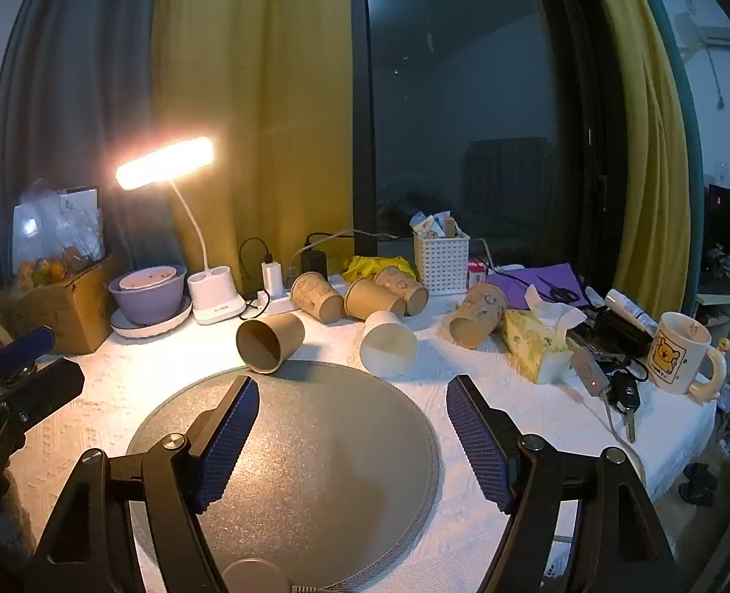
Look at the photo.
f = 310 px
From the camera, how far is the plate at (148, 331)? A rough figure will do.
Approximately 17 inches
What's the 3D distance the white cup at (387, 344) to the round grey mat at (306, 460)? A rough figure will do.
Approximately 7 inches
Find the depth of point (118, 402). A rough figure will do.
Approximately 12 inches
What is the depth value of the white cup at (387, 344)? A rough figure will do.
Approximately 15 inches
